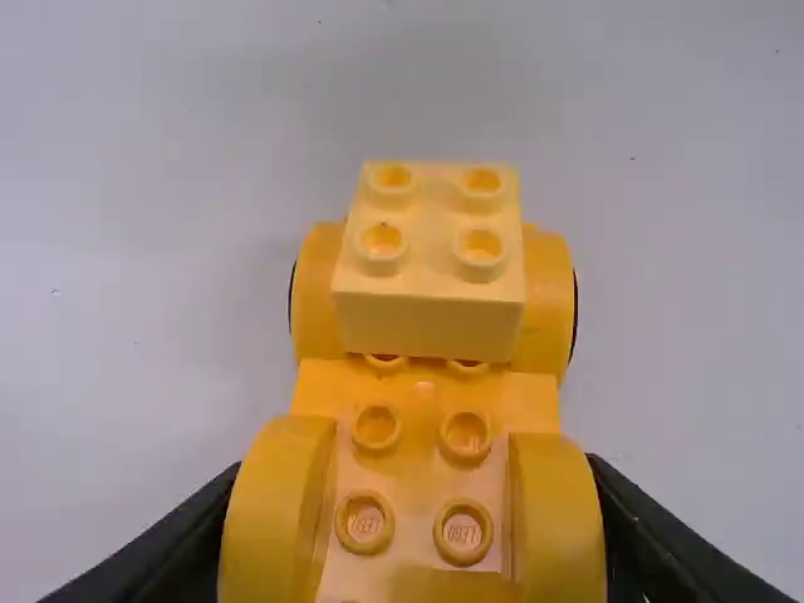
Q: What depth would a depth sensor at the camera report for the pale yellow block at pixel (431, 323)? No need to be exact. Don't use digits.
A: Eight centimetres.
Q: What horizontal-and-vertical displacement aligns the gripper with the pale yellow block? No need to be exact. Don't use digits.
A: Zero centimetres right, then three centimetres up.
